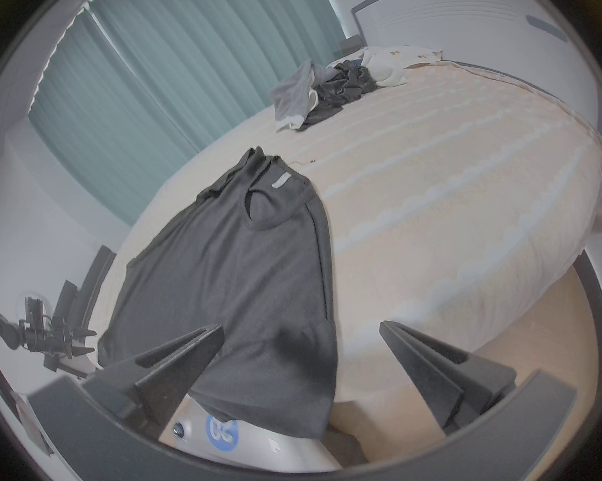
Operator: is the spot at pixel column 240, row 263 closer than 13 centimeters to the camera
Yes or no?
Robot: No
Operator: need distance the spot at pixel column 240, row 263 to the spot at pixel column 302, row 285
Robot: 8.9 centimeters
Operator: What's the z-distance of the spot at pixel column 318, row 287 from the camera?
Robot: 13.1 centimeters
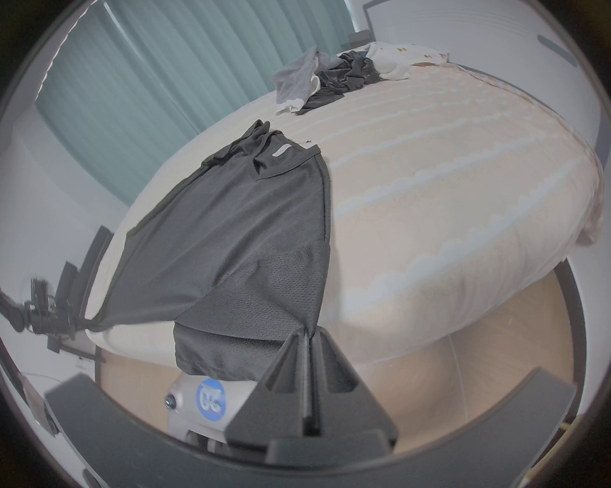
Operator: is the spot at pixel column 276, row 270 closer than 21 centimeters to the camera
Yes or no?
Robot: Yes
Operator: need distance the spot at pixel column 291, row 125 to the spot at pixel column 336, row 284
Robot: 35.3 centimeters
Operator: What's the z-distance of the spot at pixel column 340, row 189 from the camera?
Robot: 16.5 centimeters
